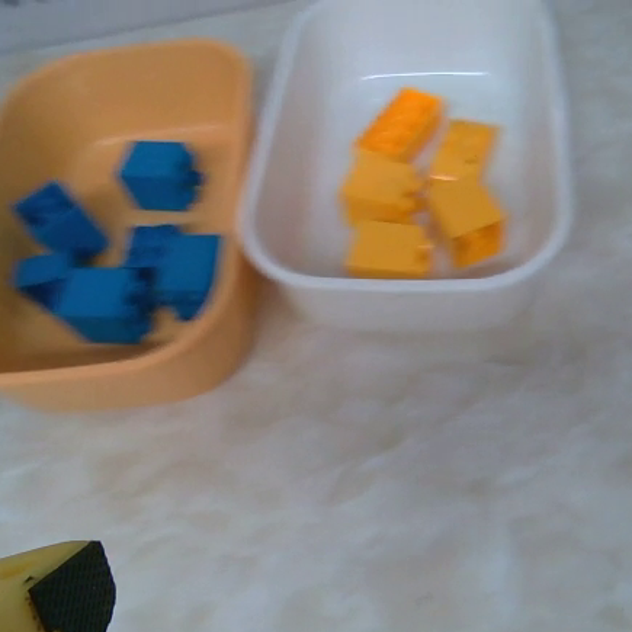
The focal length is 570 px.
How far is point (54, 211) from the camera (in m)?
0.339
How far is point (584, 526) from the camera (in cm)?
26.5
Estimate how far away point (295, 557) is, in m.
0.271
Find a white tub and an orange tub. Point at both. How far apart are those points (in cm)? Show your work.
White tub: at (397, 301), depth ~ 27.3 cm
Orange tub: at (77, 390), depth ~ 27.3 cm
Difference across the image ~ 15.9 cm
Depth difference = 27.3 - 27.3 = 0.0 cm
Distance = sqrt(difference across the image**2 + depth difference**2) = sqrt(15.9**2 + 0.0**2) = 15.9 cm
